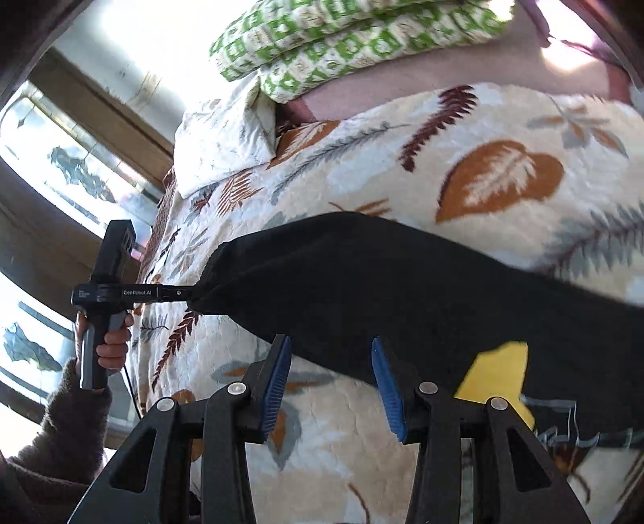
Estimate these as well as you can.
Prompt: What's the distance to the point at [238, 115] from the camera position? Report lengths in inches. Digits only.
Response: 16.5

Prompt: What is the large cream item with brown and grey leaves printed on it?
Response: It is a quilted bed cover or blanket.

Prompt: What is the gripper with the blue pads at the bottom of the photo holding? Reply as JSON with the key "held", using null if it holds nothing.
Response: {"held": null}

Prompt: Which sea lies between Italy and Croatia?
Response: The Adriatic Sea lies between Italy and Croatia.

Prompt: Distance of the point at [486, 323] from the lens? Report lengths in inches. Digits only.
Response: 5.8

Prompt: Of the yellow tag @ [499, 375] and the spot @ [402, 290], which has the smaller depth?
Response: yellow tag

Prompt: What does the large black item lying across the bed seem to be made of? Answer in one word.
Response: Fabric

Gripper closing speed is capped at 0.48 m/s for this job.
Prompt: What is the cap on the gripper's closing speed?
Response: The gripper's closing speed is capped at 0.48 m/s.

